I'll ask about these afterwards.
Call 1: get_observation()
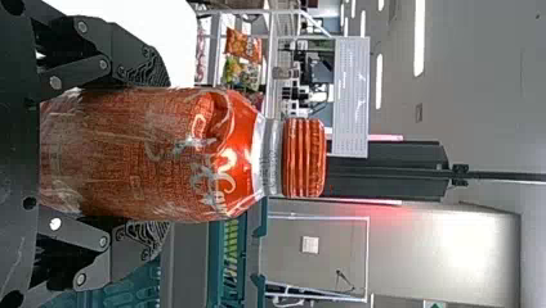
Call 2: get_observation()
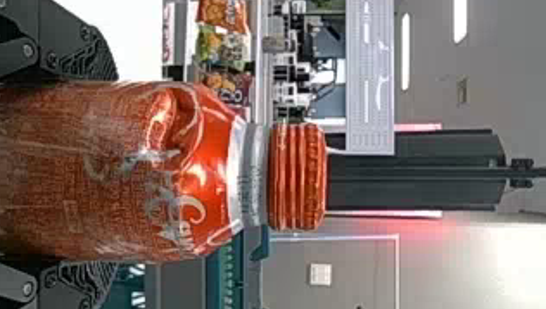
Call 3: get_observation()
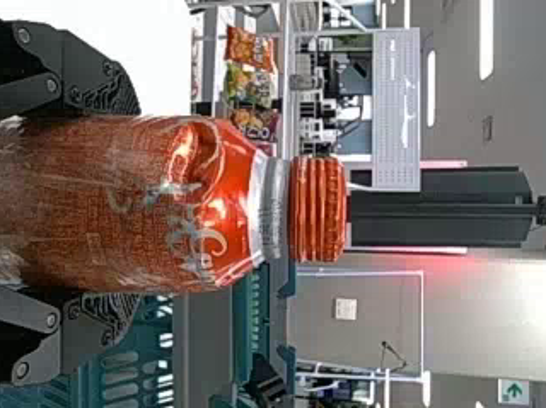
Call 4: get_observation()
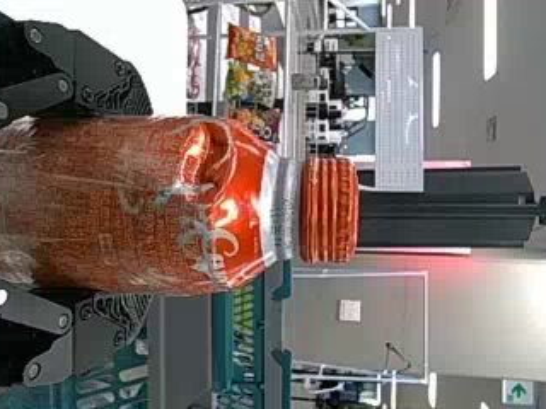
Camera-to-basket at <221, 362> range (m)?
0.26 m
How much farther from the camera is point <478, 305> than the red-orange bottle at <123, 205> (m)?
1.96 m
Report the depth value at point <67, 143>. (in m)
0.14 m
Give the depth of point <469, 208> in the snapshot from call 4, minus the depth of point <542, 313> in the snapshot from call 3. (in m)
-0.65 m
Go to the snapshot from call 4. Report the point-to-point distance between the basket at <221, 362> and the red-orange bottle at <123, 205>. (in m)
0.18 m
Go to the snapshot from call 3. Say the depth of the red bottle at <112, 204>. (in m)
0.13 m
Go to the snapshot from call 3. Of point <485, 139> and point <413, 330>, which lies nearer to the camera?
point <413, 330>
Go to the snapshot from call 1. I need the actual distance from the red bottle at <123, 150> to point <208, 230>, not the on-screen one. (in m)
0.17 m
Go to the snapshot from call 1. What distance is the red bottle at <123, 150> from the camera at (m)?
0.12 m
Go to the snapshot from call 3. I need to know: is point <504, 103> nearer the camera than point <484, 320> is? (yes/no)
no
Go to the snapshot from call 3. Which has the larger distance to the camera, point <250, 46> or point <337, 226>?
point <250, 46>
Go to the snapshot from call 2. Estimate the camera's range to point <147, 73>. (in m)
0.71 m
